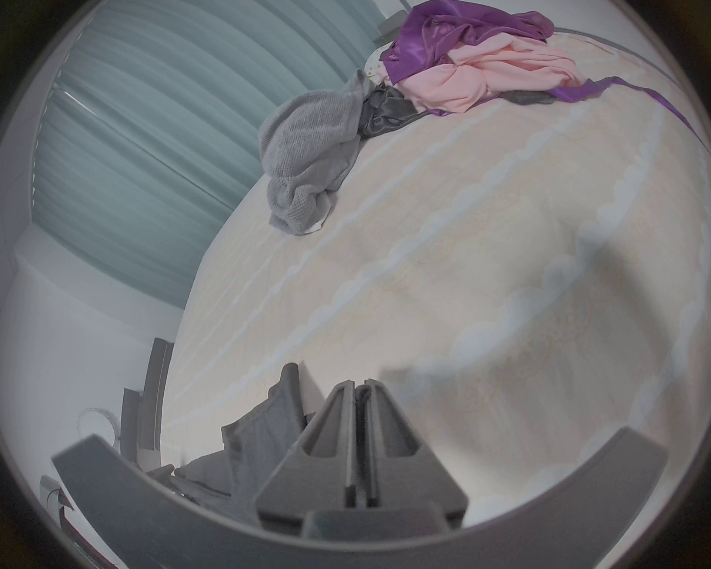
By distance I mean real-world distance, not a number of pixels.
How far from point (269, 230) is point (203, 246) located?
1.626 metres

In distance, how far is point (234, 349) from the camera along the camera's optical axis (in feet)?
0.760

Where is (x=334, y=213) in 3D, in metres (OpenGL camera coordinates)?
(-0.023, 0.080, -0.209)

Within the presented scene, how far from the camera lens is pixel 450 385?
8.0 cm

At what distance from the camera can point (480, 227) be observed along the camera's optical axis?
4.00 inches

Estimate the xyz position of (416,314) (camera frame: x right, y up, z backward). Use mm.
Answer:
(35, -17, -106)

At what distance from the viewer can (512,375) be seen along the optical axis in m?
0.065

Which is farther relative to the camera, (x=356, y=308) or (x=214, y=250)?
(x=214, y=250)

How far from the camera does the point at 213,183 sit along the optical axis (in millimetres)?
1084

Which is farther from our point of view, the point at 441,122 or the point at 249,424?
the point at 441,122

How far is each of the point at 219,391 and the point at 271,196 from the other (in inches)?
10.90

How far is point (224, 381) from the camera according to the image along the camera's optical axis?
220mm

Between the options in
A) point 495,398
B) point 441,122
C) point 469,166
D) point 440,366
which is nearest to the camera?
point 495,398

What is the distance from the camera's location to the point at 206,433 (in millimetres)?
208

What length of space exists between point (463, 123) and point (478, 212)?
0.130 m

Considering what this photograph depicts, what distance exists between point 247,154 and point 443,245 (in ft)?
4.805

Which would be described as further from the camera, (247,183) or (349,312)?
(247,183)

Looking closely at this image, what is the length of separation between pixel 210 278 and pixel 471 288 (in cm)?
74.0

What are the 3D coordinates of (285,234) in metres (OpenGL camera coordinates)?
(-0.102, 0.073, -0.268)

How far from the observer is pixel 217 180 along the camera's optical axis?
107.9cm

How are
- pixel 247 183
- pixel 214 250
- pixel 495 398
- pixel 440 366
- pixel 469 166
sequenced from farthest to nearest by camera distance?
pixel 247 183, pixel 214 250, pixel 469 166, pixel 440 366, pixel 495 398

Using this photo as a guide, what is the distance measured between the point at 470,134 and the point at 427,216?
107 millimetres

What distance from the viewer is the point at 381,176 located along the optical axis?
0.186 meters
